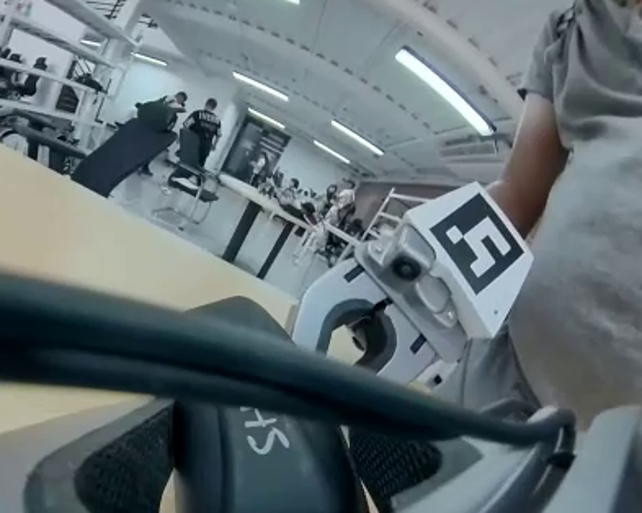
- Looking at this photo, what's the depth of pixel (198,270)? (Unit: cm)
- 29.4 cm
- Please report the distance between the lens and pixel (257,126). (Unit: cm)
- 469.0 cm
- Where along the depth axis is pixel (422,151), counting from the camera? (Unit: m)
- 4.423 m
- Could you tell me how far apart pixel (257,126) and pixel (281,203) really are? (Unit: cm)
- 379.4 cm
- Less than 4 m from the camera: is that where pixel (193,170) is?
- yes
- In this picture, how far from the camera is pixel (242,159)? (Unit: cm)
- 469.1 cm
